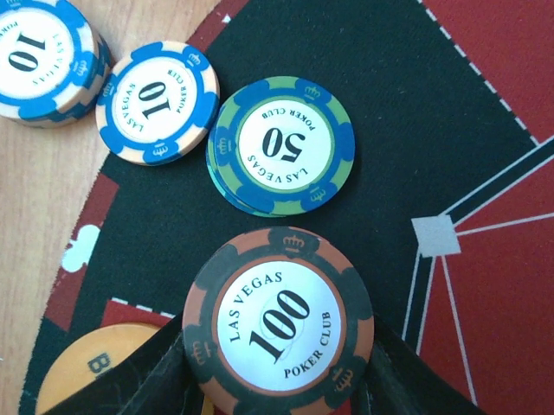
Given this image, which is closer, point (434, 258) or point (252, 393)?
point (252, 393)

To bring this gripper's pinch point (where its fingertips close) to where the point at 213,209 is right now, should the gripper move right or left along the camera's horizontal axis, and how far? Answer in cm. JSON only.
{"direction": "left", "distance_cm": 2.1}

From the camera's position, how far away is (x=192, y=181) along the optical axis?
103mm

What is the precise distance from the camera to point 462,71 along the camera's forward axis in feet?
0.356

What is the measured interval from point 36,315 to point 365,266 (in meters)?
0.101

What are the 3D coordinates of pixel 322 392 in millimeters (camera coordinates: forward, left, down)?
(67, -9, 38)

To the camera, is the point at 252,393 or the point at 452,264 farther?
the point at 452,264

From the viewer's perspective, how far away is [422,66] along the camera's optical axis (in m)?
0.108

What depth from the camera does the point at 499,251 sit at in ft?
0.341

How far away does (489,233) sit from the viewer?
0.342 feet

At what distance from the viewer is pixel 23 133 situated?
10.6 cm

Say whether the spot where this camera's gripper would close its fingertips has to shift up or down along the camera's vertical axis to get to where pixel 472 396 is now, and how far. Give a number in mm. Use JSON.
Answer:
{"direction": "down", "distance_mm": 24}

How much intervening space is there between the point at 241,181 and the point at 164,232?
29 millimetres

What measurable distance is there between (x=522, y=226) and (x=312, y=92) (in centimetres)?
7.8

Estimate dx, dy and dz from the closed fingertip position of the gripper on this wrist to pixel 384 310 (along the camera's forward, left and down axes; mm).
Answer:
(6, -31, -1)

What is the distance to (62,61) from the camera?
99 mm

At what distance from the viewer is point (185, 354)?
72 millimetres

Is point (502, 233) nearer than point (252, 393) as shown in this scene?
No

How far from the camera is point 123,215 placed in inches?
4.03

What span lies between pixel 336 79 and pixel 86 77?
0.075 meters

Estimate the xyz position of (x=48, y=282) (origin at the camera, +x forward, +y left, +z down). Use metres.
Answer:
(0.102, 0.070, 0.023)

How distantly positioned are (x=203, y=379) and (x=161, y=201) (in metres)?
0.054

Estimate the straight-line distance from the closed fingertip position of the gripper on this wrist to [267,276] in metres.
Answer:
0.028

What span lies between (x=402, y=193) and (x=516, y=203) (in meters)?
0.036

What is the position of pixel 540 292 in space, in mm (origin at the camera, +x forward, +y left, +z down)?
(103, -81, 27)
